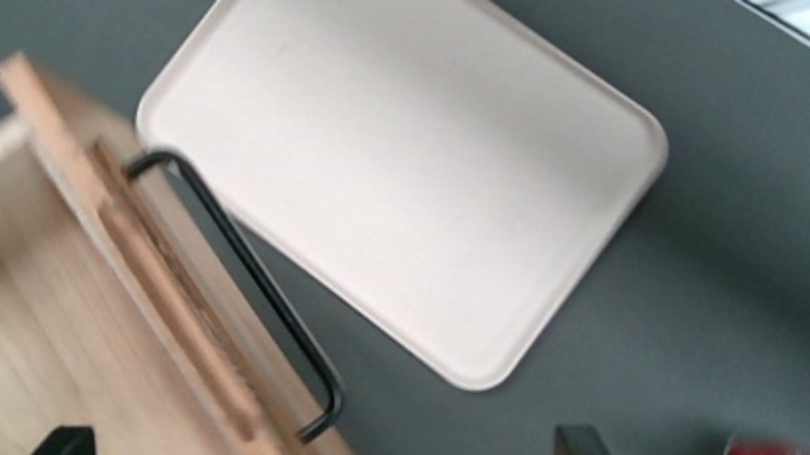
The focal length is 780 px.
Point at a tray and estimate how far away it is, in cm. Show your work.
Location: (408, 137)
Edge pixels: (302, 267), (501, 8)
Apparent size = sqrt((501 - 302)**2 + (267 - 8)**2) = 327 px
Actual size ~ 27.2 cm
Depth = focal length * actual size / apparent size = 780 * 27.2 / 327 = 64.9 cm
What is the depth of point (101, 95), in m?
0.669
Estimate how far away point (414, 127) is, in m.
0.645
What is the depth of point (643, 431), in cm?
60.3
